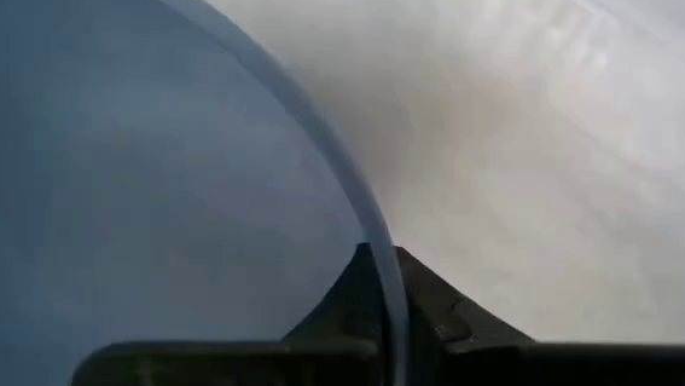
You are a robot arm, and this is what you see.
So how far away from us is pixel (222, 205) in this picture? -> 12.4cm.
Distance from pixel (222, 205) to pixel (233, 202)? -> 0.4cm.
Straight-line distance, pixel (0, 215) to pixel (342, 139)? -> 11.4cm.
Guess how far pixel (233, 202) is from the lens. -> 12.3cm.
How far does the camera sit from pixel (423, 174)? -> 13.2cm.
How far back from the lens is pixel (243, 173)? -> 12.0cm.
